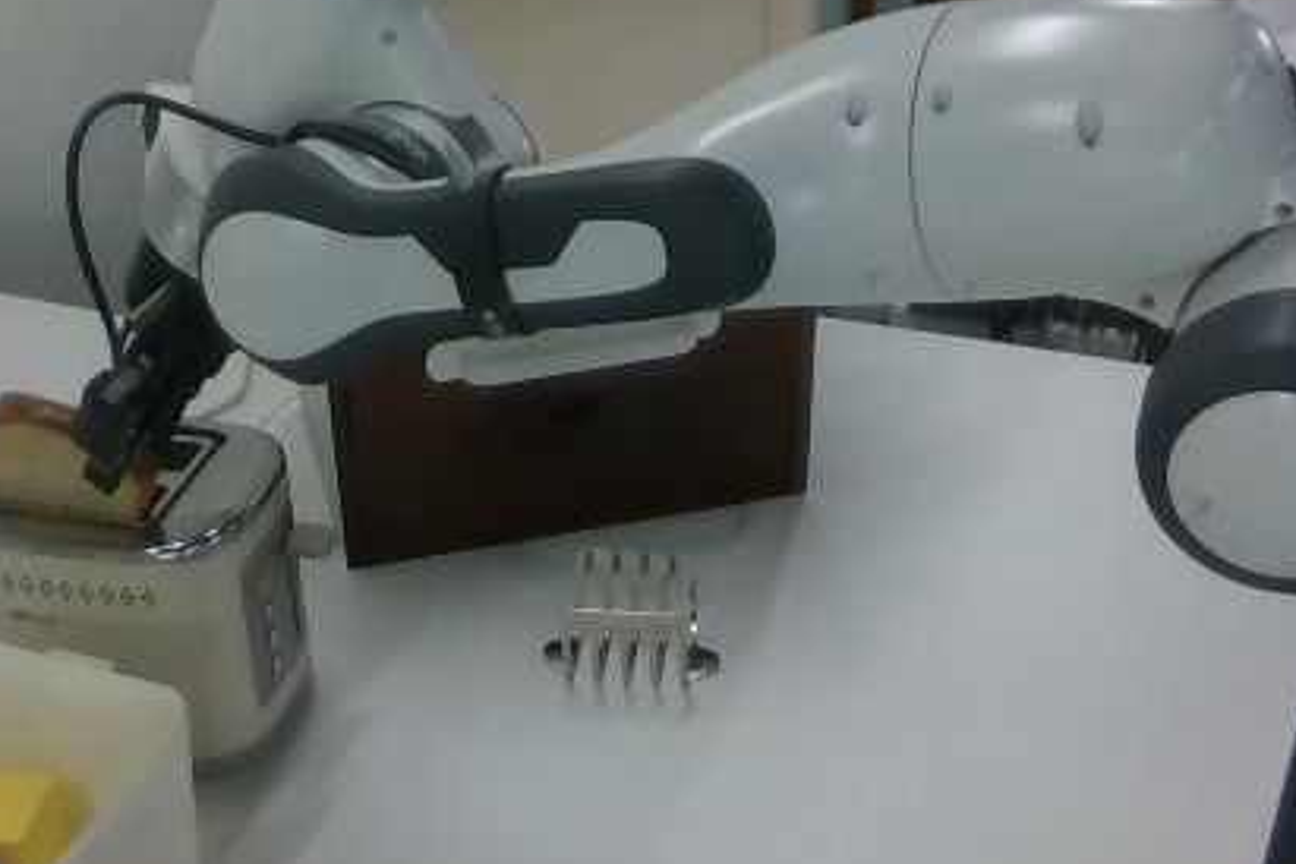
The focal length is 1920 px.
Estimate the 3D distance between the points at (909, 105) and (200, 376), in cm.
47.8
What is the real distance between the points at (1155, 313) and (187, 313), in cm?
46.5
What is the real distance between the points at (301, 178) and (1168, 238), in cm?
32.9
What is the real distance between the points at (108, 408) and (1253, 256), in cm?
54.9
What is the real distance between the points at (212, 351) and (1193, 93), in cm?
50.5
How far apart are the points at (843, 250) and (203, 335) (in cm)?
37.5
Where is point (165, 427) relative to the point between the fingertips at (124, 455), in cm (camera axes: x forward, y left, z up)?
0.6, -2.3, 1.6
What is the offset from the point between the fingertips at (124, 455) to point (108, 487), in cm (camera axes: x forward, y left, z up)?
-2.5, 0.6, -1.8
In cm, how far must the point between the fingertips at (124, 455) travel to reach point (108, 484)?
3.1
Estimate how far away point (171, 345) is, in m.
0.982
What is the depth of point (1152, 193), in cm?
63.8
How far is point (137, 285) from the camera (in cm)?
97.8
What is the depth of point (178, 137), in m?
0.913
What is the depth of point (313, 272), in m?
0.779
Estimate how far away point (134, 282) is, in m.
0.981
